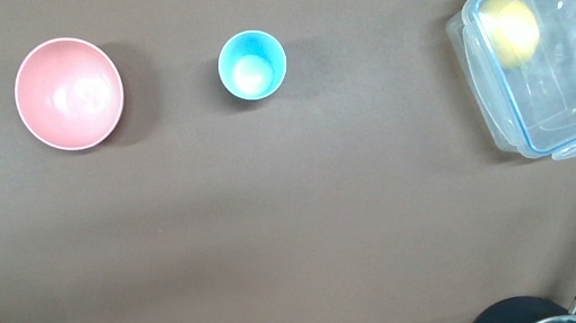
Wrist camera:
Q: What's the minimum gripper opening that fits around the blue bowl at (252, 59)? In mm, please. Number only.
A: 82
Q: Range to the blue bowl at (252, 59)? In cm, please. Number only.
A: 56.3
